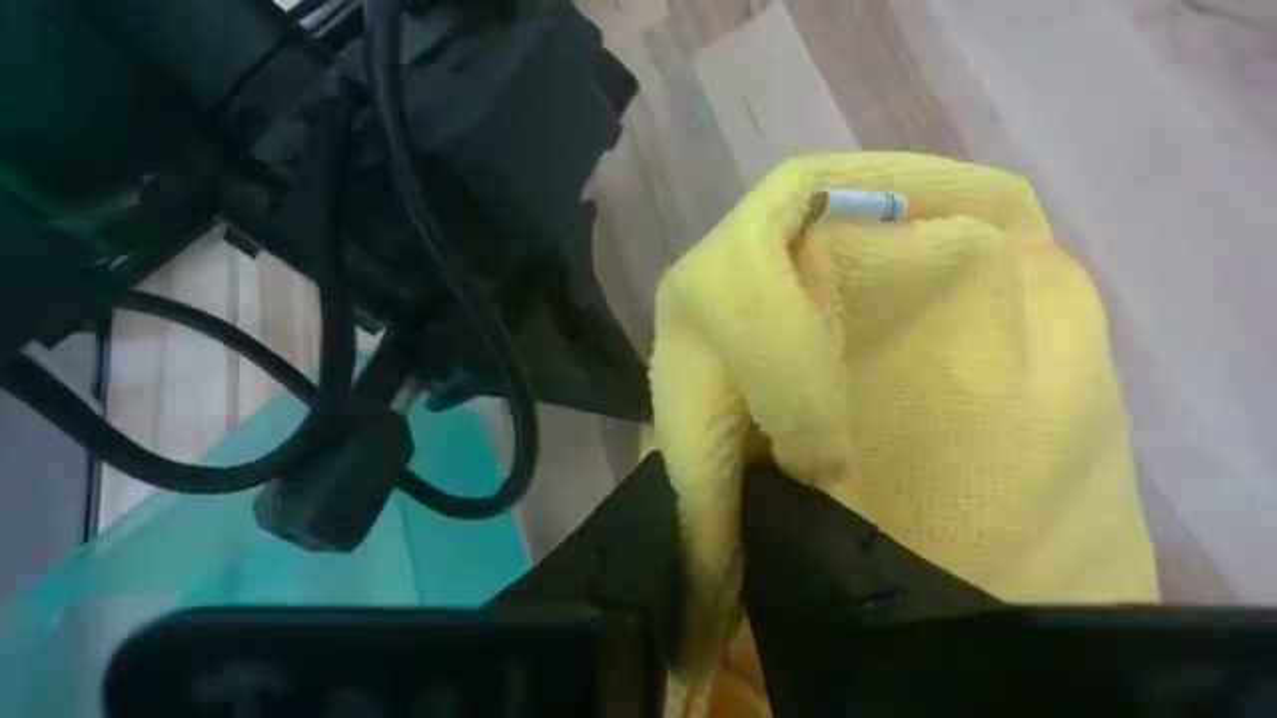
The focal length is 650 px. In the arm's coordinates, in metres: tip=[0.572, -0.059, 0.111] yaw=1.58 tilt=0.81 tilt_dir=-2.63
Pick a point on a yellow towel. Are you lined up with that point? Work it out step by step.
Yellow towel: at (880, 350)
Spot straight below the gripper: (835, 524)
Error right in the picture ≈ 0.030 m
Error up in the picture ≈ 0.021 m
Picture right, in the arm's axes = (cos(yaw), sin(yaw)) = (cos(1.58), sin(1.58)) = (-0.009, 1.000)
Picture up, in the arm's axes = (-sin(yaw), cos(yaw)) = (-1.000, -0.009)
Move = error right × picture right + error up × picture up = 0.030 × (-0.009, 1.000) + 0.021 × (-1.000, -0.009) = (-0.021, 0.030) m
Target = tip + move = (0.572, -0.059) + (-0.021, 0.030) = (0.551, -0.029) m
Length of the move = √((-0.021)² + 0.030²) = 0.037 m
Lined up (within 0.02 m)? 0.037 ≥ 0.02, so no
